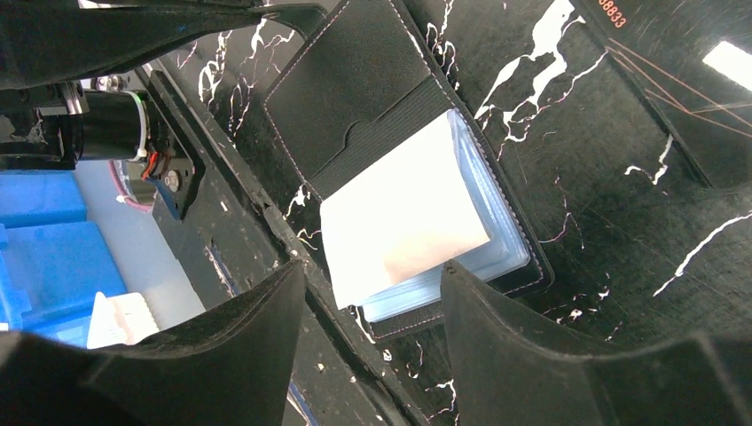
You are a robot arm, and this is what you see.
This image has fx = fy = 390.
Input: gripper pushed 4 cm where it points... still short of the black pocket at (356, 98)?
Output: Yep.
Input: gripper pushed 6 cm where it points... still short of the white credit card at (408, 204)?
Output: Nope.
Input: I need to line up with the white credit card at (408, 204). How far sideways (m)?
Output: Right: 0.017 m.
